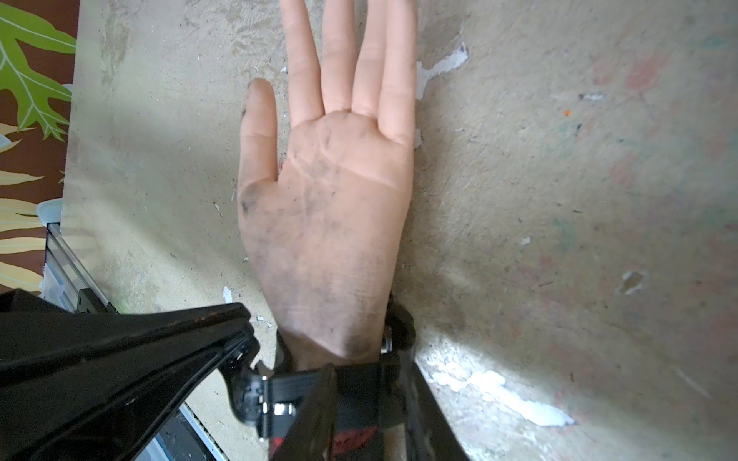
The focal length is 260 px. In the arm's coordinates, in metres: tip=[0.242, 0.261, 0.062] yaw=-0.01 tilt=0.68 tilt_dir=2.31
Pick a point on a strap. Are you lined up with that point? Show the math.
Strap: pixel (355, 395)
Where the gripper would land if lowered straight down: (377, 368)
Error right in the picture ≈ -0.006 m
Error up in the picture ≈ -0.008 m
Picture right, in the arm's axes = (cos(yaw), sin(yaw)) = (cos(-0.01), sin(-0.01)) = (1.000, -0.010)
Picture up, in the arm's axes = (-sin(yaw), cos(yaw)) = (0.010, 1.000)
Move = error right × picture right + error up × picture up = -0.006 × (1.000, -0.010) + (-0.008) × (0.010, 1.000) = (-0.006, -0.008) m
New position = tip + move = (0.242, 0.261) + (-0.006, -0.008) = (0.236, 0.253) m
Length of the move = √((-0.006)² + (-0.008)²) = 0.010 m
Lined up (within 0.02 m)? 0.010 < 0.02, so yes
